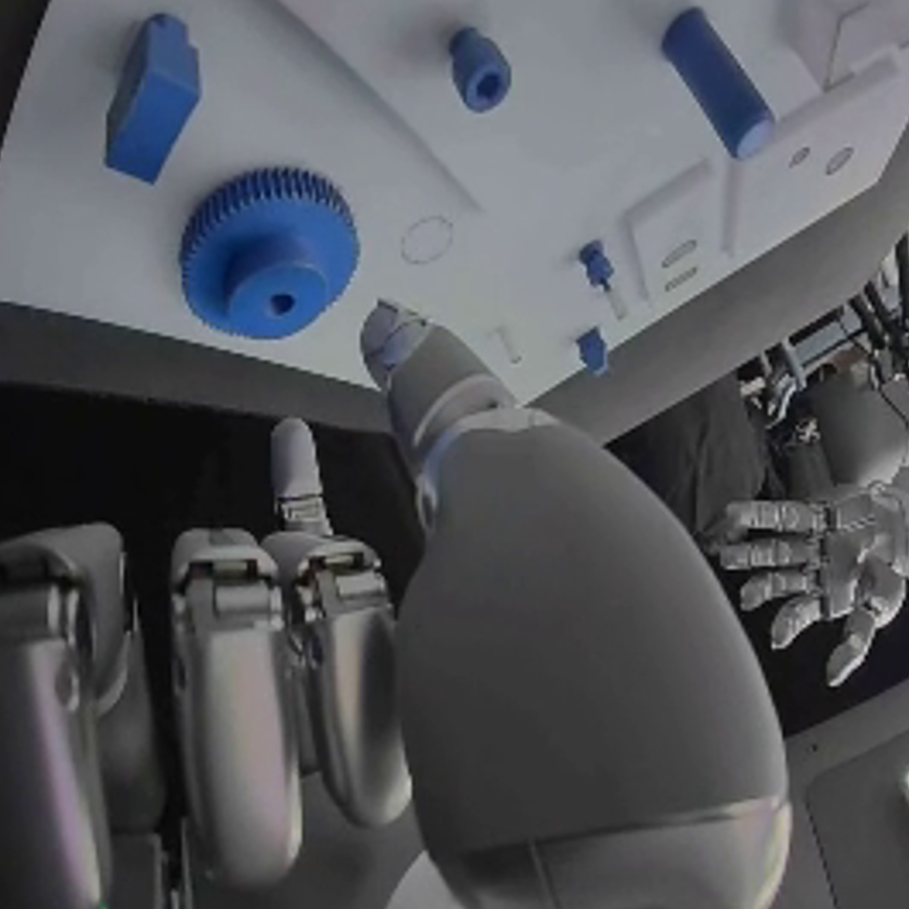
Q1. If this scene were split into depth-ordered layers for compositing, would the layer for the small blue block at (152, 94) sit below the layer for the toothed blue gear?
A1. No

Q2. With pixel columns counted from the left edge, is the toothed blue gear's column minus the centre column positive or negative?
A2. Negative

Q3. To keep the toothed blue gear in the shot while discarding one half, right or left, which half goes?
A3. Right

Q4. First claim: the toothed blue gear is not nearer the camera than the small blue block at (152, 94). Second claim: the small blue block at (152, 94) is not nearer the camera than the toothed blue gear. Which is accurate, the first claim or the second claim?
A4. The first claim

